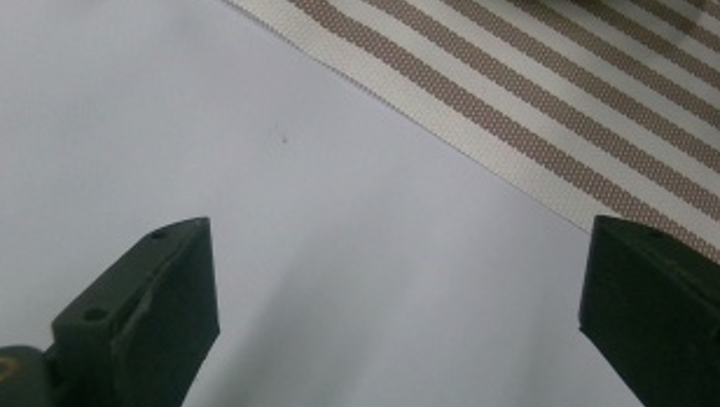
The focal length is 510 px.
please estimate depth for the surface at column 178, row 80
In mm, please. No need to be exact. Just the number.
170
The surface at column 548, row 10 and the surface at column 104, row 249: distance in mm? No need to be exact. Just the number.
200
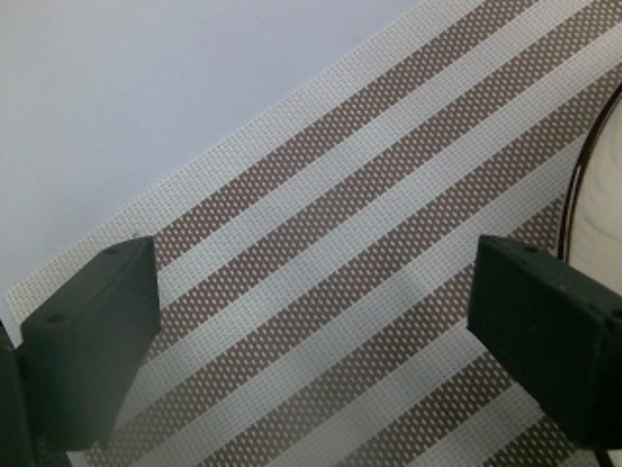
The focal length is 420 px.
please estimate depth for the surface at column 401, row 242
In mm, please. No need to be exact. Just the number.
138
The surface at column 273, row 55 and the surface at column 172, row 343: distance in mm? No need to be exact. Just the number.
107
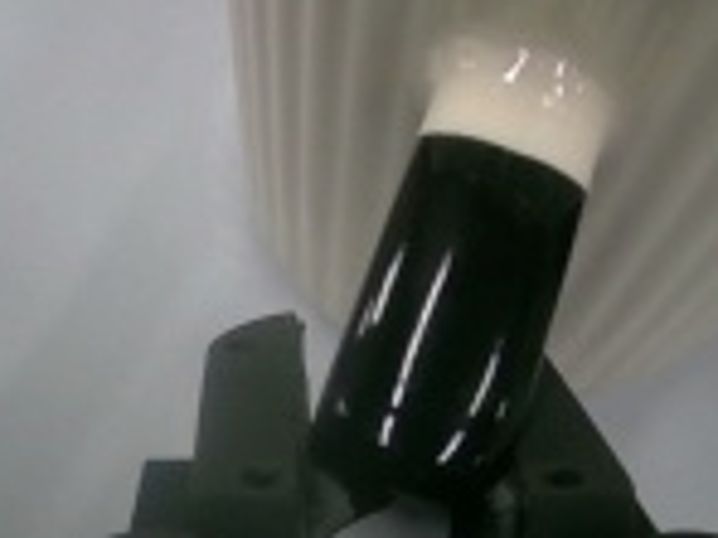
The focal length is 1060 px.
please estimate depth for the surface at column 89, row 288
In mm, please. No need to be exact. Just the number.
165
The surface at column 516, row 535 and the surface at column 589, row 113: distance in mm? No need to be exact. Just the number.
31
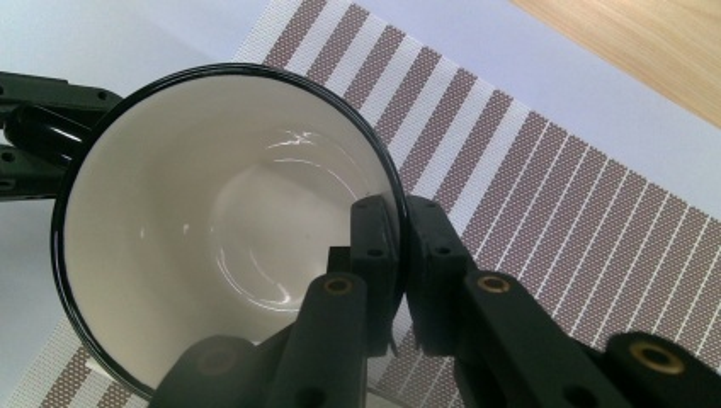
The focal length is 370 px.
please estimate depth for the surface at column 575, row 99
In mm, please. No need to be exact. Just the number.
203
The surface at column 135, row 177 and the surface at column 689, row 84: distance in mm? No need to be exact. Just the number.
302
